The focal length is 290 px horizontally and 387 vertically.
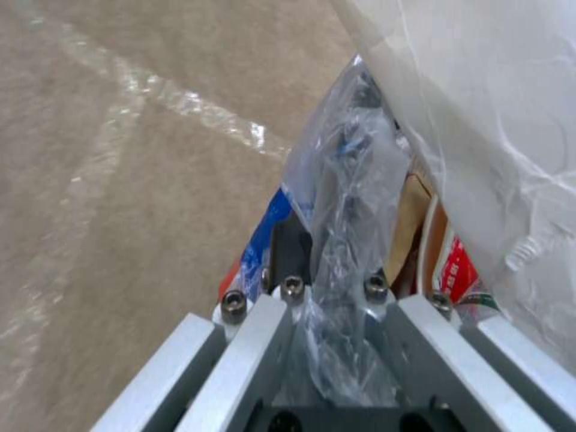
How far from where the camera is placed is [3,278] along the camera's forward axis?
1.140ft

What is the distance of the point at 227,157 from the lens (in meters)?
0.52

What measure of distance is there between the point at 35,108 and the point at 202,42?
0.964 feet

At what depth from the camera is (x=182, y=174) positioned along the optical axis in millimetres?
476

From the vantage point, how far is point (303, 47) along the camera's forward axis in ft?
2.29

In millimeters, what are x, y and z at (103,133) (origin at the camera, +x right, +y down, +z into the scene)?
(-285, -92, 451)

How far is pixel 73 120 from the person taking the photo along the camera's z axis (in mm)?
441

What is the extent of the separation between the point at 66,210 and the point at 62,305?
0.10m

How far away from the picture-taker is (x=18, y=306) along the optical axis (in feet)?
1.13

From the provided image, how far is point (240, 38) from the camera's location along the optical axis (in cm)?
62.9

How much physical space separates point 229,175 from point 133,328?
0.23m

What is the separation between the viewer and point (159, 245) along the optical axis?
1.399ft

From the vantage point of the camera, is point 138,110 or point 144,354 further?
point 138,110

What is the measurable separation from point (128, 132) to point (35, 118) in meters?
0.12

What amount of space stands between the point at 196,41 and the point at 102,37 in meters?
0.16

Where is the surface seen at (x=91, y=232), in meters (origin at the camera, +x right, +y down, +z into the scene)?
(-0.269, 0.021, 0.399)

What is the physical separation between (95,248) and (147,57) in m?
0.28

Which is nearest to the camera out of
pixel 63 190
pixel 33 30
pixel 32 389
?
pixel 32 389

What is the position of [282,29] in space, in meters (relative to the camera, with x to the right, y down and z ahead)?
(-0.009, -0.328, 0.692)

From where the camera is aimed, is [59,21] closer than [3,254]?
No

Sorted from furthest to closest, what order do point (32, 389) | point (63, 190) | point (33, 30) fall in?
1. point (33, 30)
2. point (63, 190)
3. point (32, 389)

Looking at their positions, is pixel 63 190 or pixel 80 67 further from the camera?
pixel 80 67

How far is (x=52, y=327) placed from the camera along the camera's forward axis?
1.144ft
